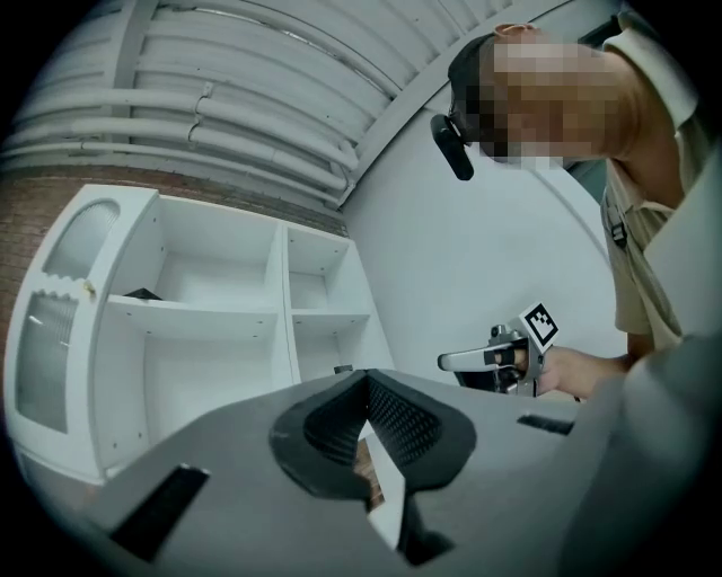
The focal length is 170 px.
From the lens, the spot at (x=310, y=219) is about 116.9 cm away.
From the viewpoint of this photo, the spot at (x=478, y=396) is 6.1 cm away.
The distance from the camera to the spot at (x=461, y=273) is 67.3 cm.
